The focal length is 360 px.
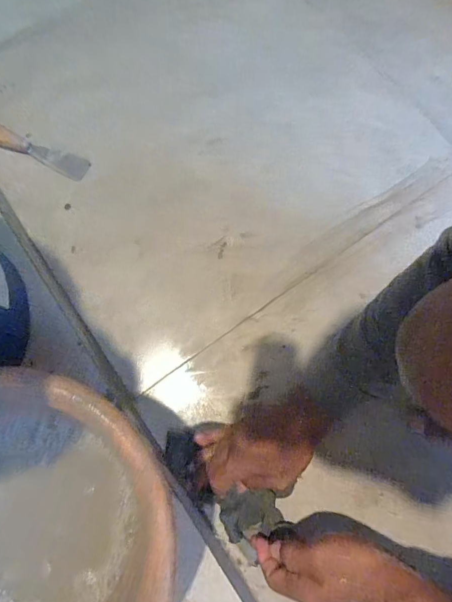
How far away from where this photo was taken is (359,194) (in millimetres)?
540

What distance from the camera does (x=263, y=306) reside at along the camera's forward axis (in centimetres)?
49.1

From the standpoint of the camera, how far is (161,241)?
1.679 feet

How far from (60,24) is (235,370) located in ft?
2.748

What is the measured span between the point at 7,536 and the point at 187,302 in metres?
0.311

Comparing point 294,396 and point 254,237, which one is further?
point 254,237

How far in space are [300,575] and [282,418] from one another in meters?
0.162

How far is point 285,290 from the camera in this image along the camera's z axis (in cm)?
49.8

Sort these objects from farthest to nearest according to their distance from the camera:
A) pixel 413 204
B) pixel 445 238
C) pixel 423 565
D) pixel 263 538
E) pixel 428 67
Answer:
pixel 428 67, pixel 413 204, pixel 423 565, pixel 263 538, pixel 445 238

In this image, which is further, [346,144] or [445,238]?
[346,144]

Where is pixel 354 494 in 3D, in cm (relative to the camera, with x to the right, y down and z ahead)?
(15.1, 22.9, 43.4)

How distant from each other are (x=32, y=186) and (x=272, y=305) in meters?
0.396

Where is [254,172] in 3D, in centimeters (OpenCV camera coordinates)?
(4.1, -18.9, 54.3)

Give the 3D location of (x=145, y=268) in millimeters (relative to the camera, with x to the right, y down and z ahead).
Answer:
(-112, -45, 503)

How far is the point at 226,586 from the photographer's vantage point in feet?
1.174

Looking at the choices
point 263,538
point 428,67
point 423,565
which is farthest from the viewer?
point 428,67

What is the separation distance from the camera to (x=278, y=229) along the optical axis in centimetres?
52.3

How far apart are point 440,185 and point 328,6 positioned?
44.9 centimetres

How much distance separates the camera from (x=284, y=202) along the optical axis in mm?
531

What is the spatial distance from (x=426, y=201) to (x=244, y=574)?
1.764ft

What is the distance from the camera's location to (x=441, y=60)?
629 mm

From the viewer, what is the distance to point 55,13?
75.2cm

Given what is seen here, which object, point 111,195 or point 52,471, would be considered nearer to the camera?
point 52,471
